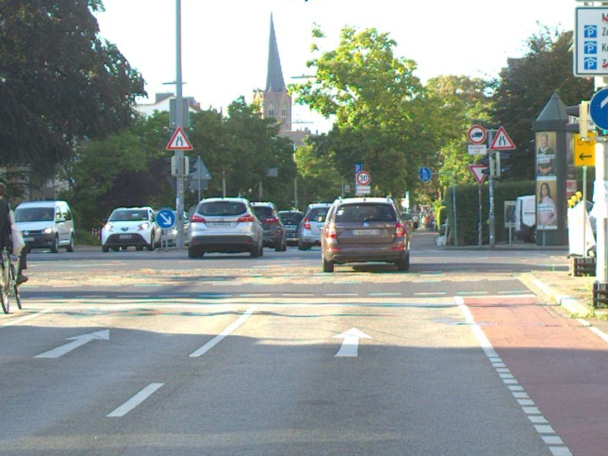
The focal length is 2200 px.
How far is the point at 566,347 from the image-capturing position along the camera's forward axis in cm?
2384

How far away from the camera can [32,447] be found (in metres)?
14.0

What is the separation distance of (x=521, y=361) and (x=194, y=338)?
4994 mm

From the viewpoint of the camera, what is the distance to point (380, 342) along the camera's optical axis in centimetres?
2461

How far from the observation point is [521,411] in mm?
16372

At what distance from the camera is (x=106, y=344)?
24.2 m

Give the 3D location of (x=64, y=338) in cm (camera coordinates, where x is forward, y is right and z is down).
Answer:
(2548, -276, 126)

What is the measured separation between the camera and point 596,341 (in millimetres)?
24897

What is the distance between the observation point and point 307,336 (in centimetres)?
2587

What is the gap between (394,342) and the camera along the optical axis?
968 inches

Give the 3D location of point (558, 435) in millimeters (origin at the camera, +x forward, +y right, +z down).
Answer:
(14828, 1724, 1389)

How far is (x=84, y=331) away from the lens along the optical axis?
2697 cm

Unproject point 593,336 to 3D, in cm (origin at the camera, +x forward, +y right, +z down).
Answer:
(2575, 340, 126)

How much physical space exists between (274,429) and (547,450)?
7.13 ft
